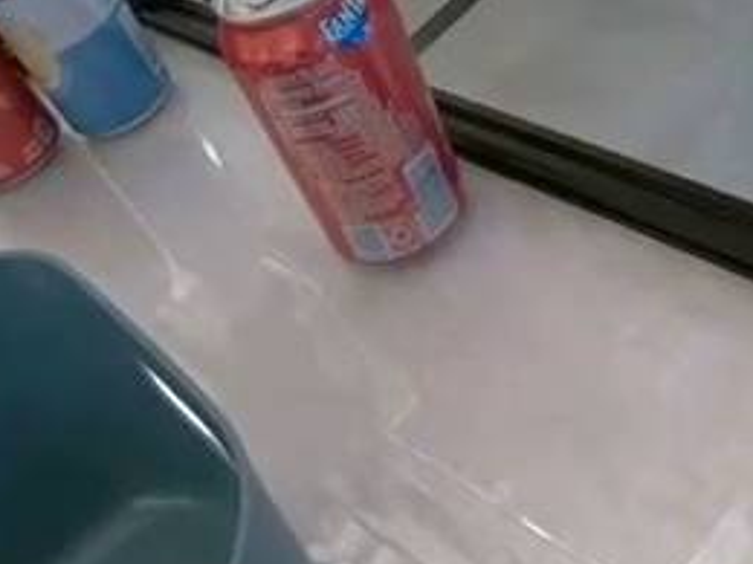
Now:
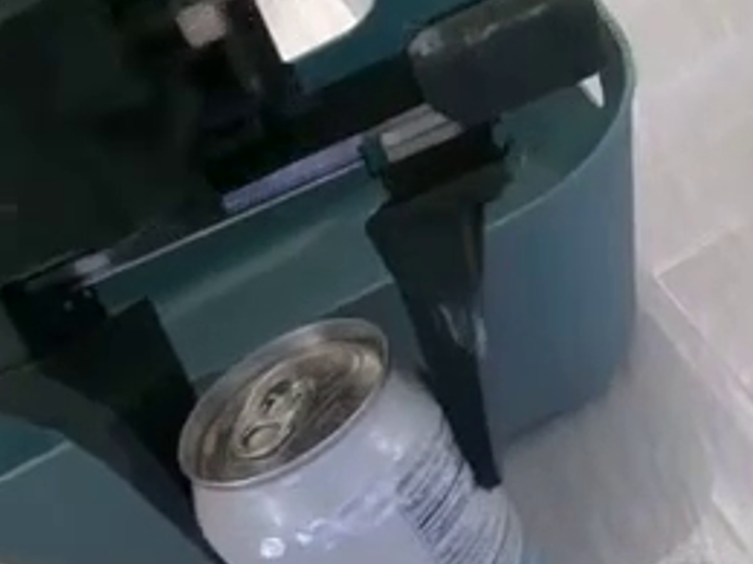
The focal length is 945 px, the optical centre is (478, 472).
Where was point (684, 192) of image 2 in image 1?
[227, 351]
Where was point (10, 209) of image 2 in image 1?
moved
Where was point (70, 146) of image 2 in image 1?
moved
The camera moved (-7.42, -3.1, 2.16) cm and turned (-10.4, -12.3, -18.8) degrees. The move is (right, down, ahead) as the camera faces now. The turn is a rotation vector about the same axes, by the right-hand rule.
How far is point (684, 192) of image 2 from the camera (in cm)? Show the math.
In image 1: (227, 351)
Lens distortion: small
Corrected for the turn = (227, 351) rotated by (10.4, 12.3, 18.8) degrees = (507, 135)
Disparity in x = 507 − 684 = -177 px
Pixels from centre = 507 − 478 = 29 px
Depth = (focal length × move right − pixels from centre × move ahead) / disparity = (945 × (-7.42) − 29 × 2.16) / (-177) = (-7011.9 − 62.64) / (-177) = -7074.54 / (-177) = 40.0 cm
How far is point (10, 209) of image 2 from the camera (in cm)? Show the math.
In image 1: it moved, so can't triangulate
Estimated depth ≈ 14.4 cm
